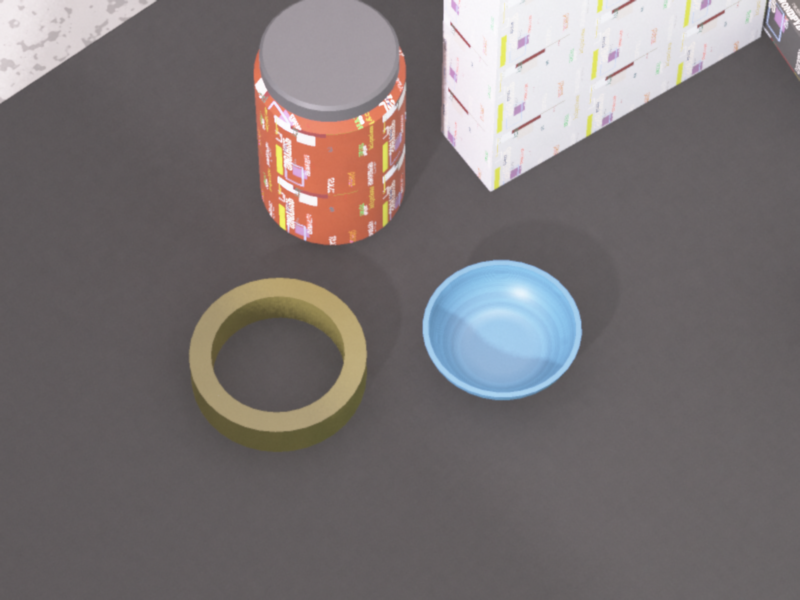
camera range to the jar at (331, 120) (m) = 1.91
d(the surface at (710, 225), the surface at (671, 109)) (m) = 0.08
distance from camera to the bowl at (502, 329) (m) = 1.99
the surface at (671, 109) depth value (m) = 2.07
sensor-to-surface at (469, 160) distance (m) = 2.05
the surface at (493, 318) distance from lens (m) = 1.99
